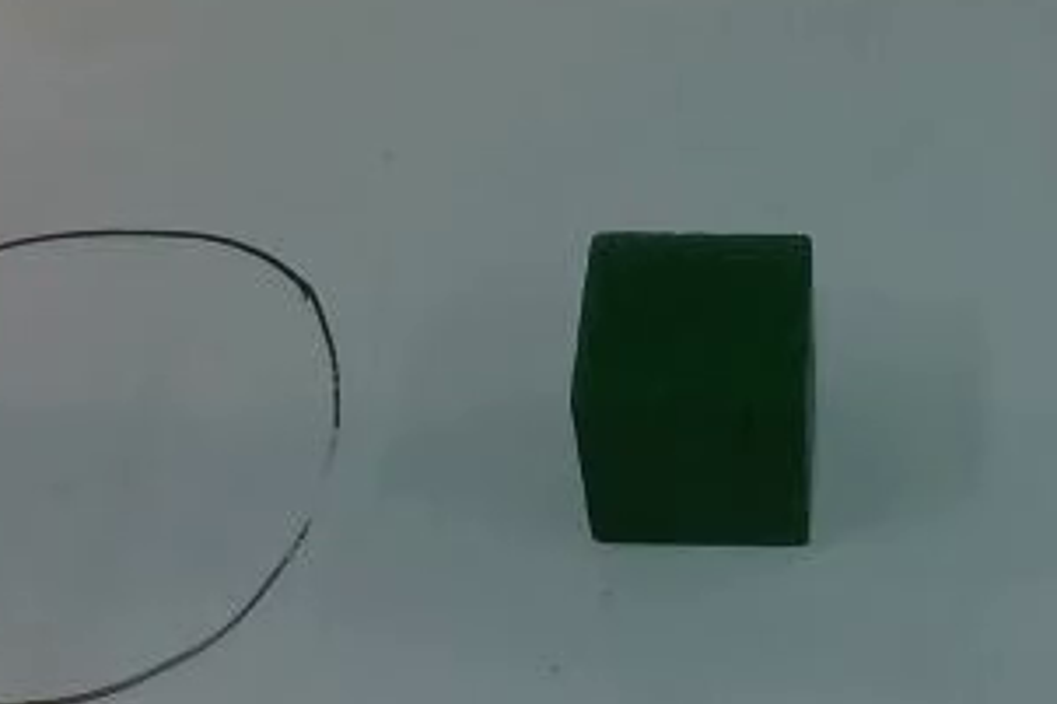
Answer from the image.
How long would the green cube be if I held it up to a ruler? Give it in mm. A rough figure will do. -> Approx. 67 mm
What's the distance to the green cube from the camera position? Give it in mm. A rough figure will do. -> Approx. 432 mm
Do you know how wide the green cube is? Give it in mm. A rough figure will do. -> Approx. 48 mm
